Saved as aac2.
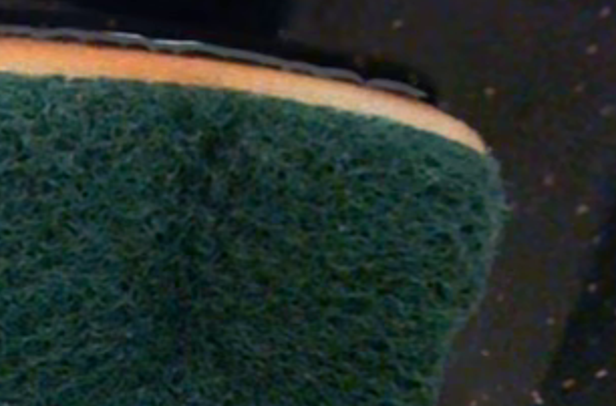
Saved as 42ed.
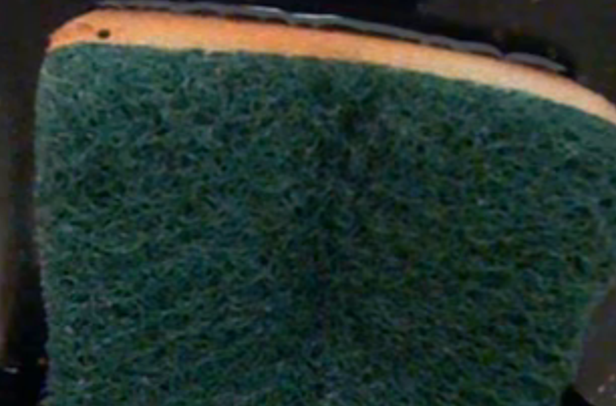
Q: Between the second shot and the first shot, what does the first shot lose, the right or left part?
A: left
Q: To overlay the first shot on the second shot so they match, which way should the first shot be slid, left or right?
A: right
